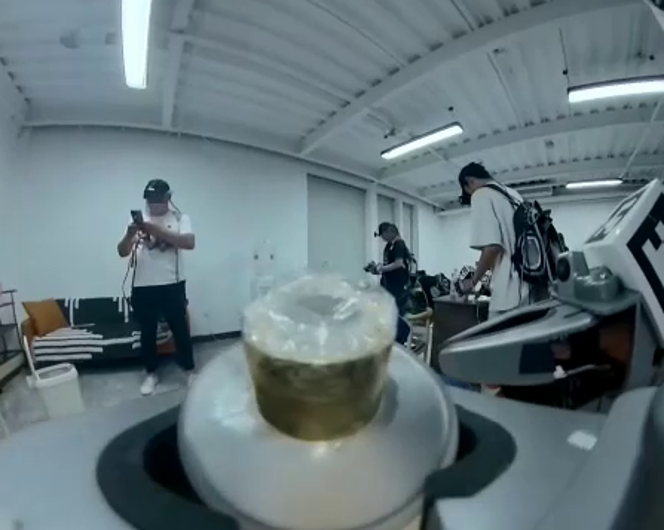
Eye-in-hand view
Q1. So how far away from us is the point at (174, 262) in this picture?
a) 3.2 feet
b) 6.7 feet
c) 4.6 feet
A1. c

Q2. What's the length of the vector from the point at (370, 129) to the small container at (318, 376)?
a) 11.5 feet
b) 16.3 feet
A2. a

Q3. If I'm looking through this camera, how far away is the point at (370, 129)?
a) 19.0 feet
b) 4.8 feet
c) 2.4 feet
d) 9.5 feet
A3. d

